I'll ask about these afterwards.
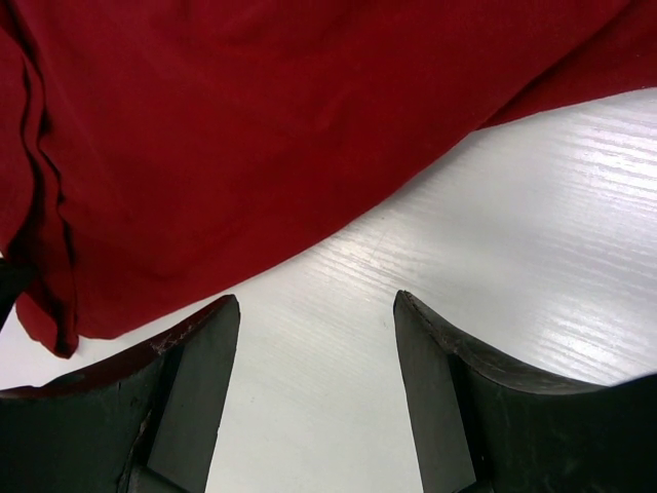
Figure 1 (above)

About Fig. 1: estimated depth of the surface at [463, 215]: 19.9 cm.
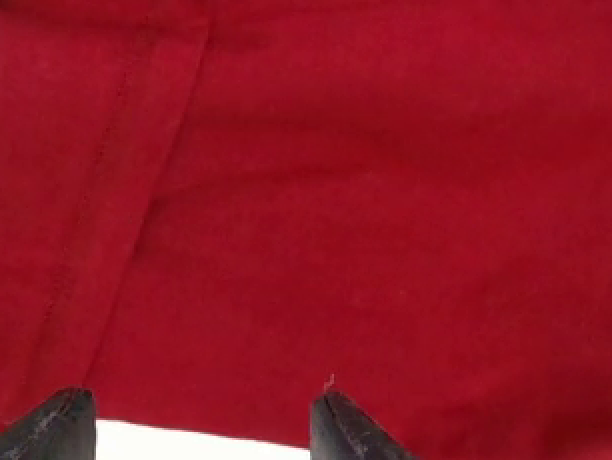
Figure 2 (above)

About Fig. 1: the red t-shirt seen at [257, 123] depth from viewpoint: 22.4 cm.
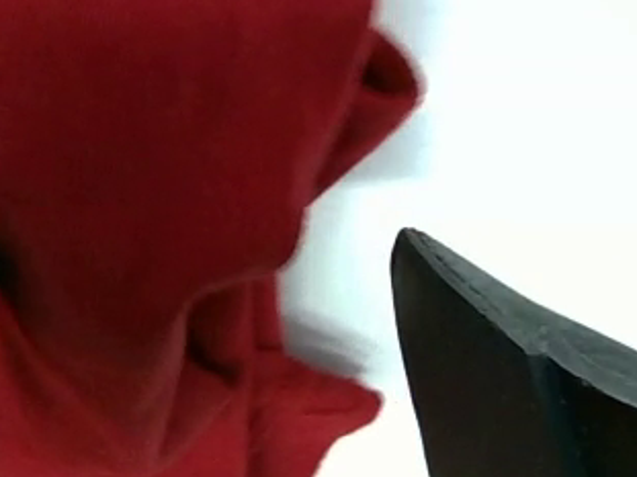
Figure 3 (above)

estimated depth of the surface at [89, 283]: 13.2 cm.
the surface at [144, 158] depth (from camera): 12.7 cm.
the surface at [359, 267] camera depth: 19.1 cm.
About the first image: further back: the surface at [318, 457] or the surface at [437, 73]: The surface at [318, 457].
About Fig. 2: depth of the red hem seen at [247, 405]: 28.9 cm.
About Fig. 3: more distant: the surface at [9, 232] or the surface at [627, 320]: The surface at [627, 320].
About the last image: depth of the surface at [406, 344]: 14.8 cm.
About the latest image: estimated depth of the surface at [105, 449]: 15.4 cm.
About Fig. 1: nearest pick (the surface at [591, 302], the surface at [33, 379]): The surface at [591, 302].
